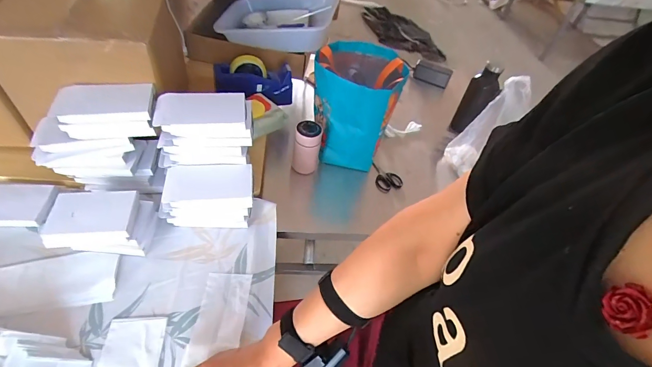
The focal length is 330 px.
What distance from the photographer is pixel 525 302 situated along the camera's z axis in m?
0.213

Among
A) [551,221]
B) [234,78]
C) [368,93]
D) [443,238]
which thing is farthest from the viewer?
[234,78]

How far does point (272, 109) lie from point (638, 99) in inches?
28.41

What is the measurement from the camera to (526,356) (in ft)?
0.663

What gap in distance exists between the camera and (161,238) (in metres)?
0.613

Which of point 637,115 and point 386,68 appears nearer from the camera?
point 637,115

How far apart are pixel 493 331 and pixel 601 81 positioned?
18.2 cm

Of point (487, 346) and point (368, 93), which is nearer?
point (487, 346)

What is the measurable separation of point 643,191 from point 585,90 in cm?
8.5

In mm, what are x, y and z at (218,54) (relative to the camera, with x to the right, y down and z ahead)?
(-353, -422, 1065)

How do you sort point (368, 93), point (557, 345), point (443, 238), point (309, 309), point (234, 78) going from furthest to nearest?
1. point (234, 78)
2. point (368, 93)
3. point (309, 309)
4. point (443, 238)
5. point (557, 345)

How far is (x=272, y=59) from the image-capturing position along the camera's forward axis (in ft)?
3.464

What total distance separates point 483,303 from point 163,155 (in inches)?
22.73

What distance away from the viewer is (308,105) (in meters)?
1.146

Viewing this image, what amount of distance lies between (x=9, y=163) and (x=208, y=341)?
592 millimetres

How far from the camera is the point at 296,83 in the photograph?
3.477 ft

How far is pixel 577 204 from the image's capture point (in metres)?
0.206

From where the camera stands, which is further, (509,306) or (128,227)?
(128,227)

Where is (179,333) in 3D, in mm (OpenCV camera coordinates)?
(-231, 235, 509)

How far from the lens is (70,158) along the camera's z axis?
23.21 inches

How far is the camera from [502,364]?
220 mm

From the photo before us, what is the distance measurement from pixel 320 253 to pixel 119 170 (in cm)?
75.4

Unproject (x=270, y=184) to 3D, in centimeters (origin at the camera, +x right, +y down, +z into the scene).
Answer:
(-14.3, 0.1, 83.1)
